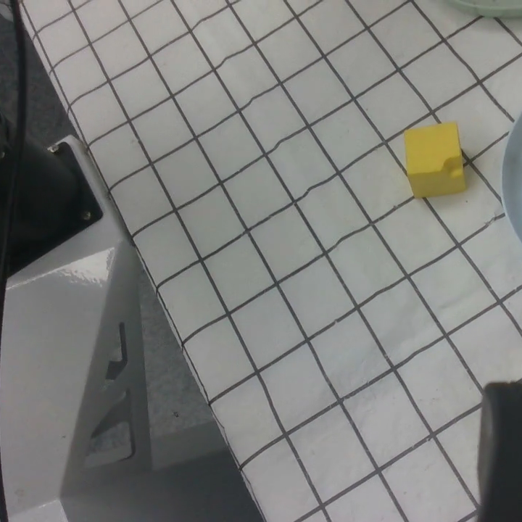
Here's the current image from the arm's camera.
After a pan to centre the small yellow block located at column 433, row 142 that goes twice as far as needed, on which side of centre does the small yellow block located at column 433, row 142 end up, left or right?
left

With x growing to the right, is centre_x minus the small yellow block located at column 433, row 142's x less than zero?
yes

